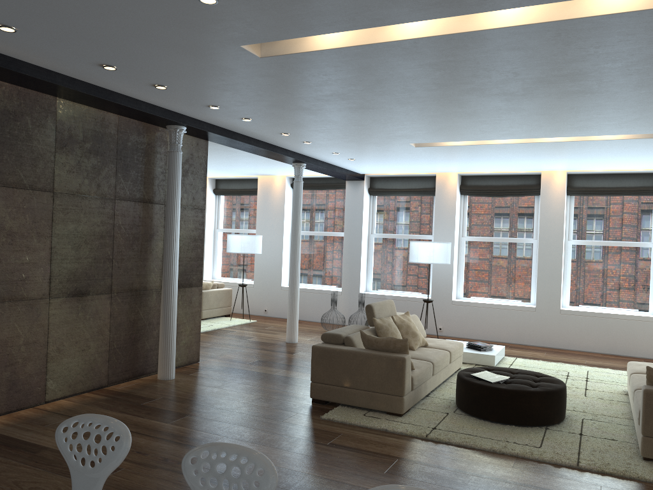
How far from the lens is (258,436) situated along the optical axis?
472 centimetres

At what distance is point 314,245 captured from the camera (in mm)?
11997

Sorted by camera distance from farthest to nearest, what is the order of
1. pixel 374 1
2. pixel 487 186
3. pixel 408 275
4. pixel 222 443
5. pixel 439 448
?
pixel 408 275 > pixel 487 186 > pixel 439 448 > pixel 374 1 > pixel 222 443

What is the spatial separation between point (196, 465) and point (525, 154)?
7.03m

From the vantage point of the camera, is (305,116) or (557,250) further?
(557,250)

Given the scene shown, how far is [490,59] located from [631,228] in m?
6.76

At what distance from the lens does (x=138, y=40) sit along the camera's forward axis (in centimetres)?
396

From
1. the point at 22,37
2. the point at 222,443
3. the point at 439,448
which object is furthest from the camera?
the point at 439,448

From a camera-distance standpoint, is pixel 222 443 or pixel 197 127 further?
pixel 197 127

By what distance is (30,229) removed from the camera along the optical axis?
515cm

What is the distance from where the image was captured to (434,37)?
368 centimetres

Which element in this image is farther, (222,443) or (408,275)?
(408,275)

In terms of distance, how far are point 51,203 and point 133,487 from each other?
9.54ft

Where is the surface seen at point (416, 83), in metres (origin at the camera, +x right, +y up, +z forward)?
(0.75, 1.35, 4.72)

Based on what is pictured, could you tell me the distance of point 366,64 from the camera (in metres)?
4.28

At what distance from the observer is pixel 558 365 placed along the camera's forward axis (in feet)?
26.6

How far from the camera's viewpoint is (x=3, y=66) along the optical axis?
441 cm

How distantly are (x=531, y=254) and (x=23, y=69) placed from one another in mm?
8396

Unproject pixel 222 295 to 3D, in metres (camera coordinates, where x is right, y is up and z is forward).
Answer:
(-2.14, -1.03, 11.60)

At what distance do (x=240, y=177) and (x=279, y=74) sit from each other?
26.4ft

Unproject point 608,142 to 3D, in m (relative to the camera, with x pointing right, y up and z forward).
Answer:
(3.44, 1.25, 6.89)

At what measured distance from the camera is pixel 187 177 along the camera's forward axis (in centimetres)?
706

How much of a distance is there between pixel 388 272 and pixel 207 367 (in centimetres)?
506
